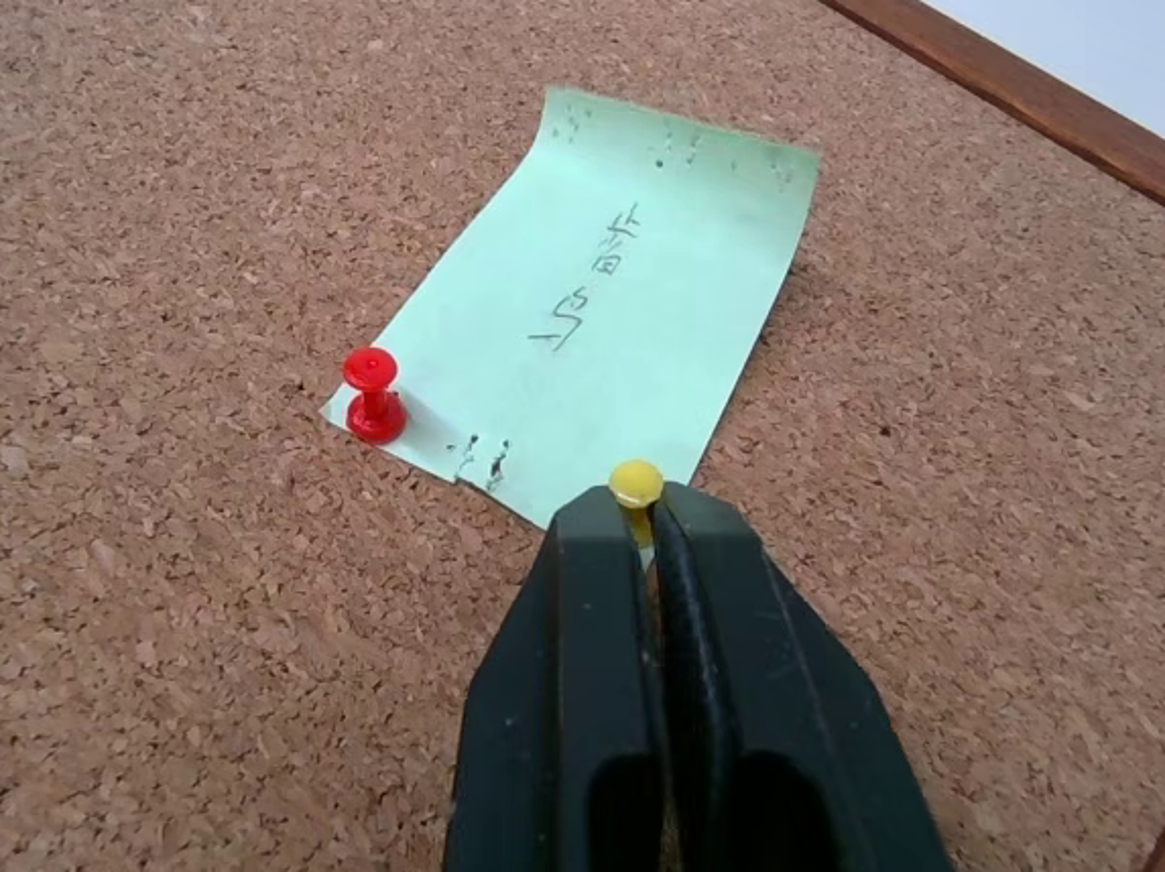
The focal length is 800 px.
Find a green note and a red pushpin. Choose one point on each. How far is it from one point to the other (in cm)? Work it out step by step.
Green note: pixel (617, 316), depth: about 12.8 cm
Red pushpin: pixel (375, 389), depth: about 10.2 cm
Offset across the image: about 3.6 cm
Depth offset = 12.8 - 10.2 = 2.6 cm
Total distance = sqrt(offset across the image^2 + depth offset^2) = sqrt(3.6^2 + 2.6^2) = 4.4 cm
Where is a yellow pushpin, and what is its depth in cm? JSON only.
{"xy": [635, 488], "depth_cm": 9.6}
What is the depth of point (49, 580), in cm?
9.7
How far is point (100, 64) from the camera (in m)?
0.147
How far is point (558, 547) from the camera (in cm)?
8.3
